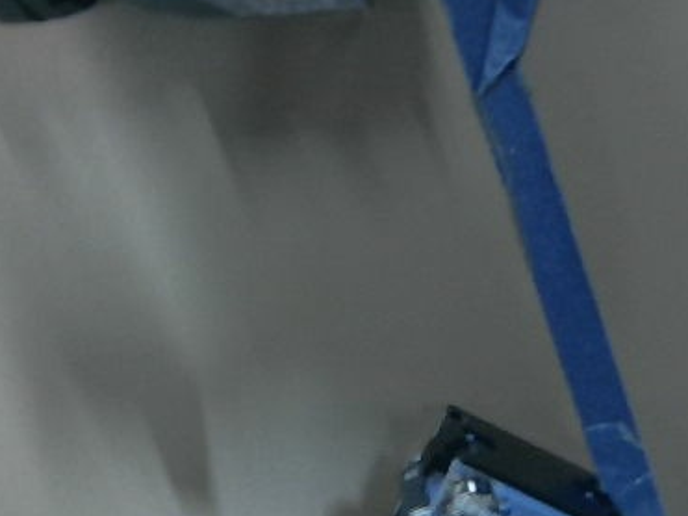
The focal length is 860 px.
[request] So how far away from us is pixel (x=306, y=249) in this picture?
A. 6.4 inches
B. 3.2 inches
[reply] A.
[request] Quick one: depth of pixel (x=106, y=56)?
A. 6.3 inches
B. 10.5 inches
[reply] A.
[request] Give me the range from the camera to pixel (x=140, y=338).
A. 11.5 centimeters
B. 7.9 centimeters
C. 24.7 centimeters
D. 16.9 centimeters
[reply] D.
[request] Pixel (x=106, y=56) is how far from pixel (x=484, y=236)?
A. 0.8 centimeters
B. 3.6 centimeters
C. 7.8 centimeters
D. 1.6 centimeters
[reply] C.
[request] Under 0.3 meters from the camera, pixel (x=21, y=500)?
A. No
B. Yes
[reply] B.
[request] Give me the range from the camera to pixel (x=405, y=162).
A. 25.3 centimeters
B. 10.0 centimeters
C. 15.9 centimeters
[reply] C.
